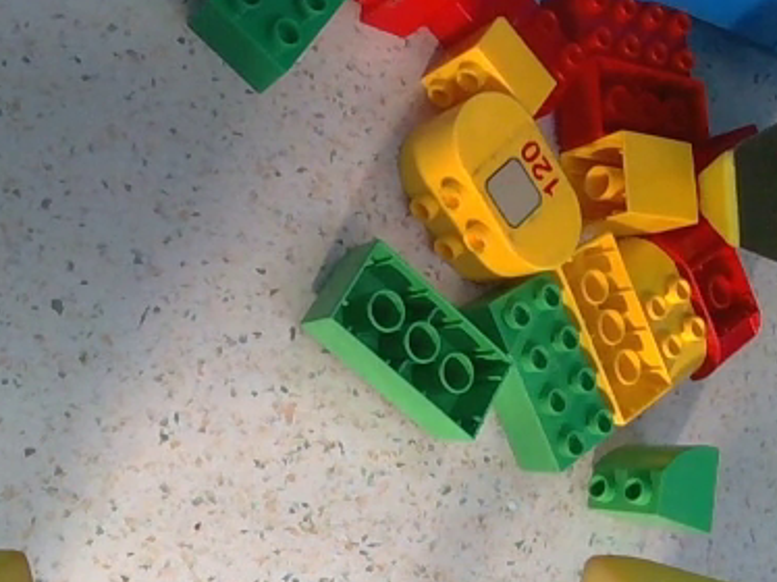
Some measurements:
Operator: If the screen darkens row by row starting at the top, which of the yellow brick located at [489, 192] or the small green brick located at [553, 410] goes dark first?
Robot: the yellow brick
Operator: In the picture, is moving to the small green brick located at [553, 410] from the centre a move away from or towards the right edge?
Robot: towards
